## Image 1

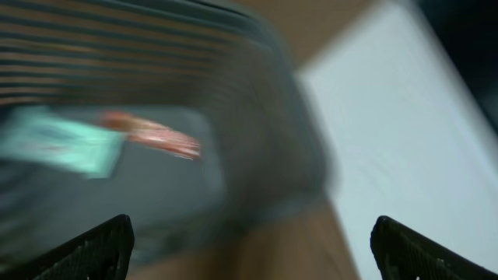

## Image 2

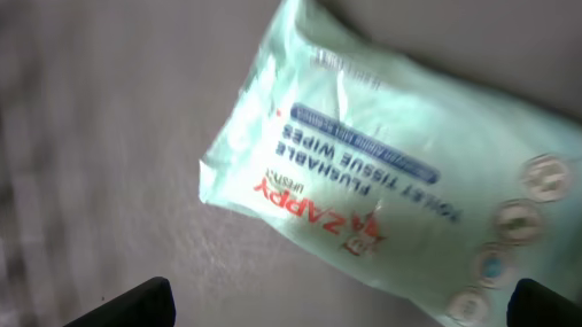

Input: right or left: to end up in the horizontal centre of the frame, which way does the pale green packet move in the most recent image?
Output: Left
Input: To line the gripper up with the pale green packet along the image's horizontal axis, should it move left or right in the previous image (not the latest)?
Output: Left
